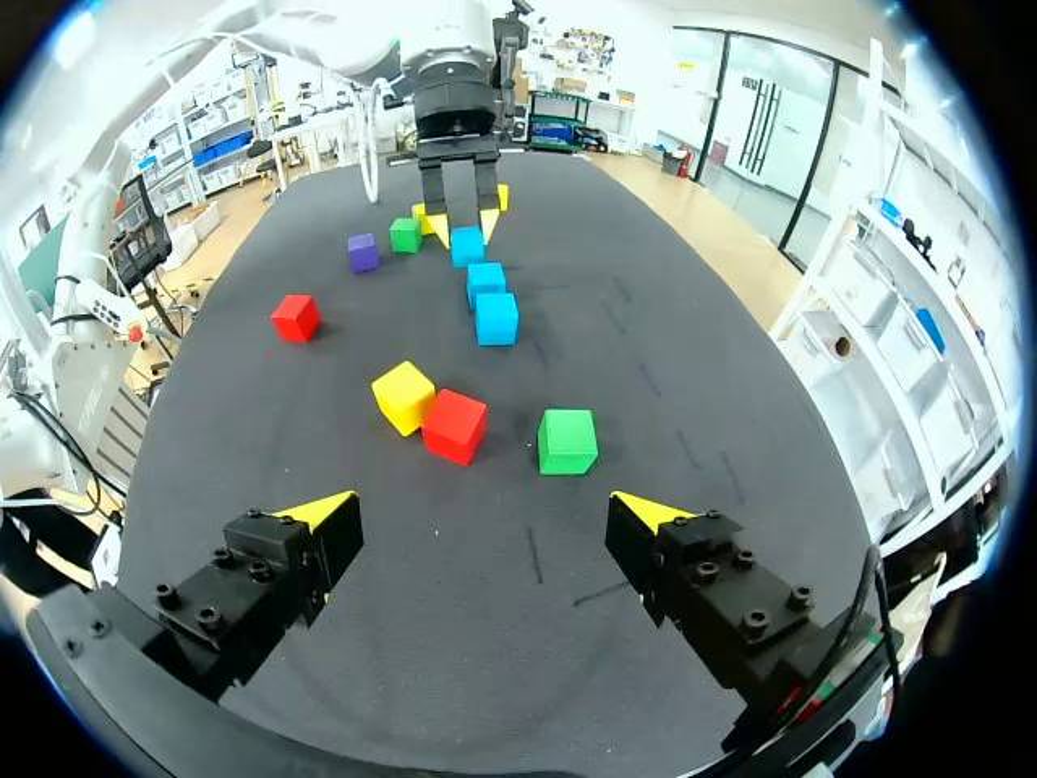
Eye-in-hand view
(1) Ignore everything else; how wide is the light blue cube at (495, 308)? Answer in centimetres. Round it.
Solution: 3 cm
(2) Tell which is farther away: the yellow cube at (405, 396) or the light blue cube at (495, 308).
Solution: The light blue cube
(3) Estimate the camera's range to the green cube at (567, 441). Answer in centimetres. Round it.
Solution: 19 cm
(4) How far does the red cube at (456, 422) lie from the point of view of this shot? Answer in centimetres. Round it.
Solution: 19 cm
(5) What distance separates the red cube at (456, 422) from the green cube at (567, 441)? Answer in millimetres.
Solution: 65 mm
